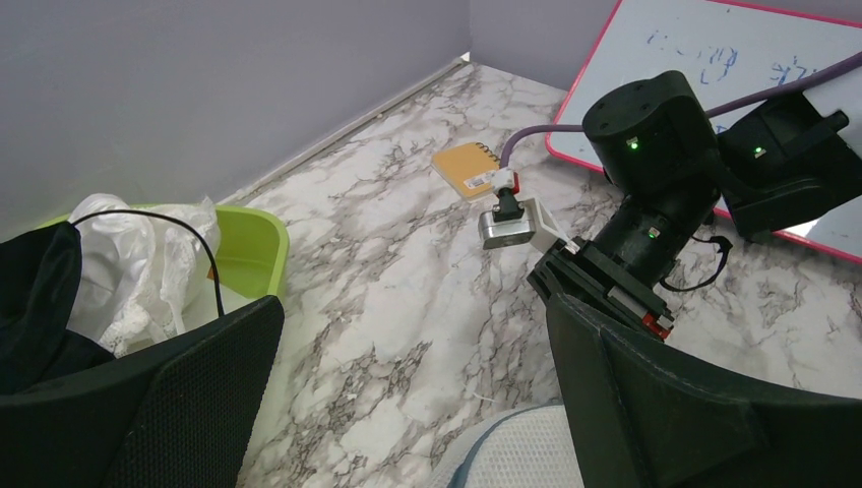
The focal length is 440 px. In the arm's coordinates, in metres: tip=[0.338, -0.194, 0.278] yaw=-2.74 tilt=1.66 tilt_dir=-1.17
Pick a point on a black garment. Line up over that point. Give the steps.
Black garment: pixel (46, 353)
Where the gripper would land: below the image
Offset right in the image ≈ -0.244 m
Offset up in the image ≈ 0.061 m
Image right, in the arm's axes = (cos(yaw), sin(yaw)) = (cos(-2.74), sin(-2.74)) = (-0.920, -0.391)
Image up, in the arm's axes = (-sin(yaw), cos(yaw)) = (0.391, -0.920)
Move = offset right × image right + offset up × image up = -0.244 × (-0.920, -0.391) + 0.061 × (0.391, -0.920) = (0.248, 0.039) m
Goal = tip + move = (0.338, -0.194) + (0.248, 0.039) = (0.586, -0.155) m
Length of the move = √(0.248² + 0.039²) = 0.251 m
Lined up already (within 0.02 m)? 0.251 ≥ 0.02, so no
